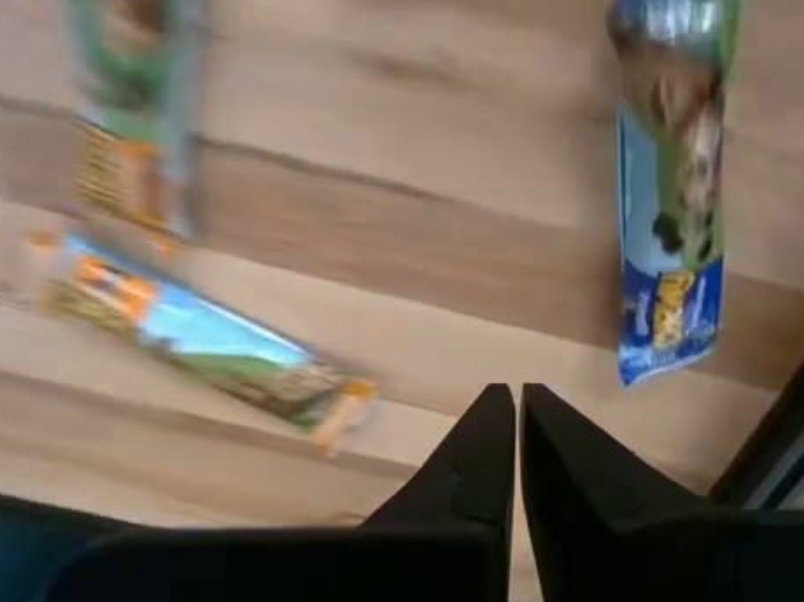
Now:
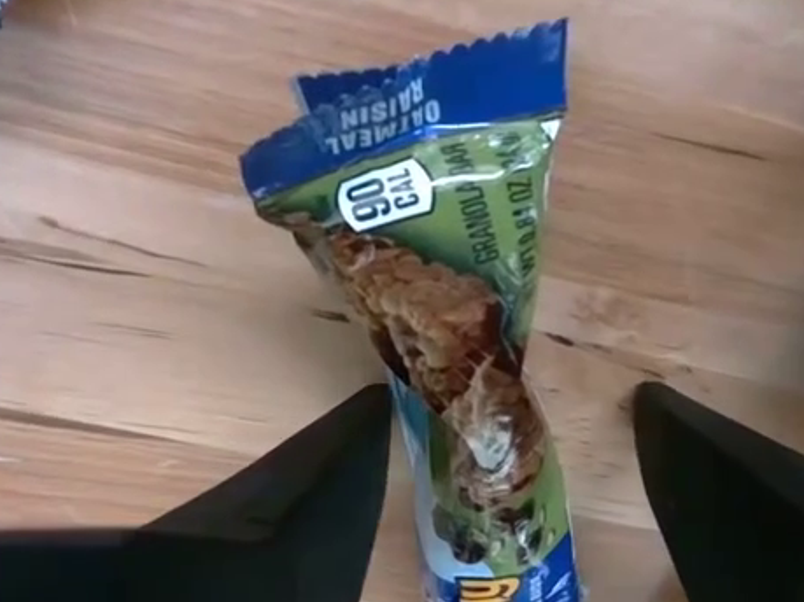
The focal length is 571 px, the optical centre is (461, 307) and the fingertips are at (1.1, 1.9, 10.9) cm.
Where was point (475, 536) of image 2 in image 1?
[679, 231]
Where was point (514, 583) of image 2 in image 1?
[691, 278]
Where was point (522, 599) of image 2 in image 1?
[693, 295]
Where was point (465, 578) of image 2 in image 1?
[664, 271]
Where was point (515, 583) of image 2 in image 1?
[692, 279]
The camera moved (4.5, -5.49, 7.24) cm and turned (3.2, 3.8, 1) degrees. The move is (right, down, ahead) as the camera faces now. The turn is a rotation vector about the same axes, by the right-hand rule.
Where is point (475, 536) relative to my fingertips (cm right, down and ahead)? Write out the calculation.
Match in image 1: (679, 231)
Lens distortion: small
With the camera's turn undone = (679, 231) rotated by (-3.2, -3.8, -1) degrees = (634, 261)
Disparity in y = 261 - 536 = -275 px
Pixels from centre = 261 - 307 = -46 px
Depth = (focal length * move down - pixels from centre * move ahead) / disparity = (571 * (-5.49) - (-46) * 7.24) / (-275) = (-3134.79 - (-333.04)) / (-275) = -2801.75 / (-275) = 10.2 cm
Right of the camera = (x - centre x) * depth / focal length = (475 - 461) * 10.2 / 571 = 0.3 cm
Down from the camera = (y - centre y) * depth / focal length = (536 - 307) * 10.2 / 571 = 4.1 cm
Offset = (right, down, depth) - fingertips = (0.3, 4.1, 10.2) - (1.1, 1.9, 10.9) = (-0.8, 2.2, -0.7) cm
If I closed now, would that point be between the fingertips? no
